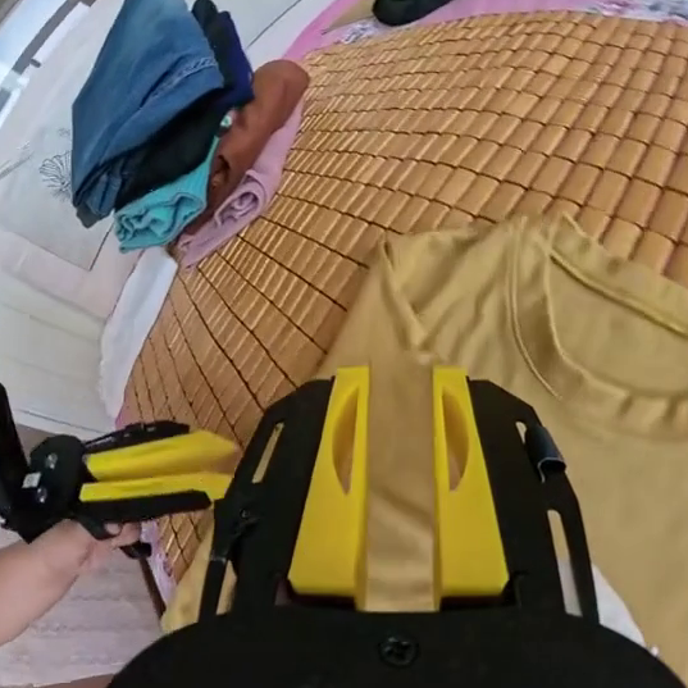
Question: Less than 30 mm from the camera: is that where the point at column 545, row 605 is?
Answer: No.

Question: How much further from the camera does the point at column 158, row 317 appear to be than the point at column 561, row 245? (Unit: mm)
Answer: 433

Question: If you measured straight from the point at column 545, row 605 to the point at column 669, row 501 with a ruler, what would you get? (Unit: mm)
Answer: 144

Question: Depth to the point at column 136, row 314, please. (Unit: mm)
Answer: 679

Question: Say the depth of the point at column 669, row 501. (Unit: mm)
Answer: 117

